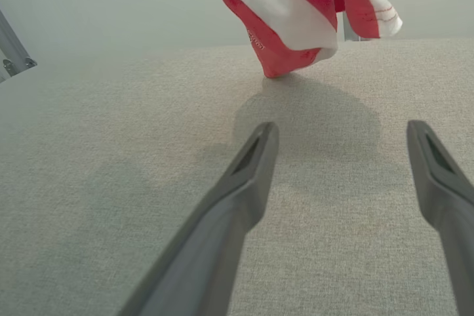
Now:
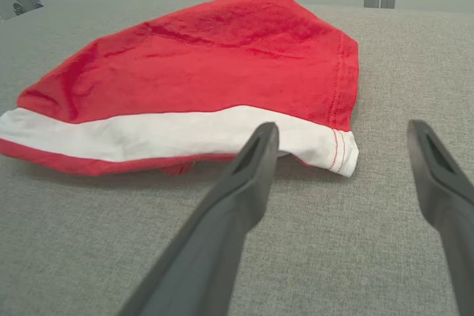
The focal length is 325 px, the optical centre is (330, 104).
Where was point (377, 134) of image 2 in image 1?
[358, 174]
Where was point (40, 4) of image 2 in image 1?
[31, 59]
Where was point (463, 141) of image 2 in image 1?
hidden
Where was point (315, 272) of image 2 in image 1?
[308, 314]
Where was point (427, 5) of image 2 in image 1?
[404, 29]
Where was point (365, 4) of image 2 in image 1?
[345, 33]
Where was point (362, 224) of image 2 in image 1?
[349, 264]
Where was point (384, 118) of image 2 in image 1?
[364, 157]
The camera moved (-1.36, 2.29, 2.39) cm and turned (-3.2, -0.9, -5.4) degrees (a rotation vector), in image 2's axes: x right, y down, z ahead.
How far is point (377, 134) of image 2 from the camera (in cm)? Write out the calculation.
In image 1: (358, 174)
Lens distortion: small
With the camera's turn undone = (358, 174) rotated by (3.2, 0.9, 5.4) degrees = (357, 158)
Shift in y = 158 - 134 = 24 px
Pixels from centre = 158 - 104 = 54 px
Depth = (focal length * move down - pixels from centre * move ahead) / shift = (325 * 2.29 - 54 * 2.39) / 24 = (744.25 - 129.06) / 24 = 615.19 / 24 = 25.6 cm
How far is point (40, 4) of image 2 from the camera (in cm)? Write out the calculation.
In image 1: (31, 59)
Lens distortion: too large to triangulate
Depth ≈ 93.9 cm
